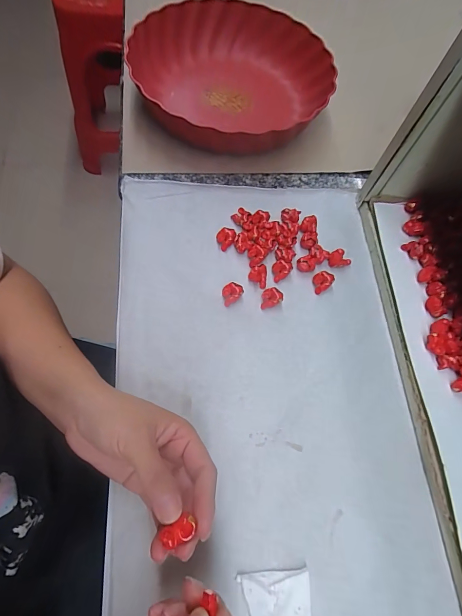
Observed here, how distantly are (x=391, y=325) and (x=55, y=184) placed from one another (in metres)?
1.561

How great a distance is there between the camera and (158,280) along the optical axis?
31.7cm

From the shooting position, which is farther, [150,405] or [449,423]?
[449,423]

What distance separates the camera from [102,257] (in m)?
1.607

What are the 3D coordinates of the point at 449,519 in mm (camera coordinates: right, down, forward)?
(170, 167, 231)

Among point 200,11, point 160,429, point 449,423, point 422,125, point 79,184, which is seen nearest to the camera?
point 160,429

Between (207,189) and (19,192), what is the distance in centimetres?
149.0

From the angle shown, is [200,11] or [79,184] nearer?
[200,11]

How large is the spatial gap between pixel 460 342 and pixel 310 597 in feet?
0.818

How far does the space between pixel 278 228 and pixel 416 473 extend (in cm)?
26.9

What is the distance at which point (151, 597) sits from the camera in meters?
0.194

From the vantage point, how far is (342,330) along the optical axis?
0.310 m

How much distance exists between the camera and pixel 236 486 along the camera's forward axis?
0.772 feet

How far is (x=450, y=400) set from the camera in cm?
27.7

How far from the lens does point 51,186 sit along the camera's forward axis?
1429mm

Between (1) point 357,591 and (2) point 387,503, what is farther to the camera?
(2) point 387,503

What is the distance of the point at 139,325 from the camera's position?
286mm

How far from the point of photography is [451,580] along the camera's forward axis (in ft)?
0.723

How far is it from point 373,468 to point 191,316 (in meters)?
0.211

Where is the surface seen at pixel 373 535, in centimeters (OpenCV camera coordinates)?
(11.3, 18.3, 23.0)

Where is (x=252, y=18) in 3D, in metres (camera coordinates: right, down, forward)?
(0.026, -0.379, 0.465)

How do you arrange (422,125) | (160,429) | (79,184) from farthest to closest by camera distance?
(79,184) → (422,125) → (160,429)

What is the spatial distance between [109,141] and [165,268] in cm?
116.0
